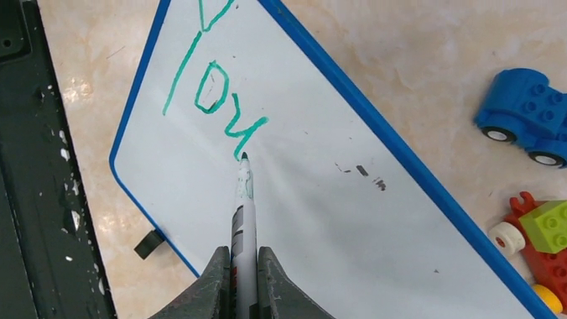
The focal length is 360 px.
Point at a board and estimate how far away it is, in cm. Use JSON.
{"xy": [241, 88], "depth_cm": 18.2}
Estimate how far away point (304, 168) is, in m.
0.182
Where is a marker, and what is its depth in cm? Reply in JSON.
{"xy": [243, 245], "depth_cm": 13.2}
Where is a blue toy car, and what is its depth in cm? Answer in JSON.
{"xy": [543, 119], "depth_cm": 29.1}
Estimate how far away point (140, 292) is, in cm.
33.1
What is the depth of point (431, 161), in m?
0.330
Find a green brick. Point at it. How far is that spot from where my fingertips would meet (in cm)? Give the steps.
Where the fingertips would meet: pixel (248, 254), depth ≈ 14.9 cm
Green brick: pixel (552, 224), depth ≈ 28.3 cm
Ahead = object depth - fingertip depth = 28.3 - 14.9 = 13.4 cm
Right of the fingertips ≈ 23.7 cm
Down from the fingertips ≈ -0.4 cm
Distance = √(ahead² + right² + down²) = √(13.4² + 23.7² + (-0.4)²) = 27.2 cm
